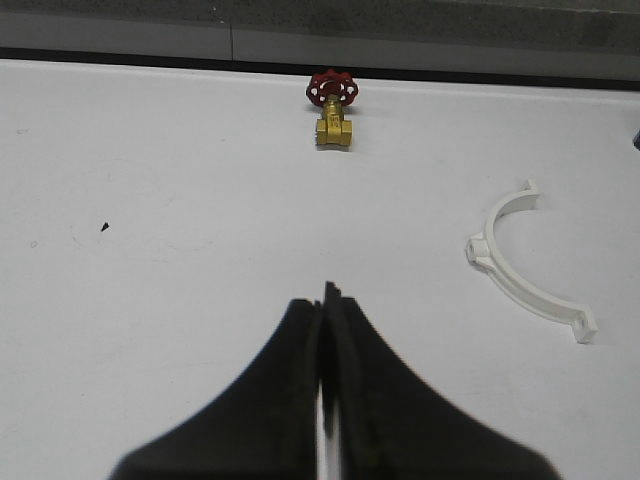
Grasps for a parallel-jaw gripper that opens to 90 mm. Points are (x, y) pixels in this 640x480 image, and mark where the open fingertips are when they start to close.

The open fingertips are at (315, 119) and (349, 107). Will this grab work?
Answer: No

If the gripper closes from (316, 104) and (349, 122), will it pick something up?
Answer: No

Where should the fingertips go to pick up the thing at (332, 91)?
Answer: [[312, 111], [353, 115]]

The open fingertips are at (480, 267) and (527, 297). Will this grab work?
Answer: No

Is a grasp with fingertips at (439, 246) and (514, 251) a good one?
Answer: Yes

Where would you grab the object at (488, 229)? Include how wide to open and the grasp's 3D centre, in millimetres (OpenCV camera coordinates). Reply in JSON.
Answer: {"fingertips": [[452, 267], [512, 250]], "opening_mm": 57, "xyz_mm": [130, 33, 396]}

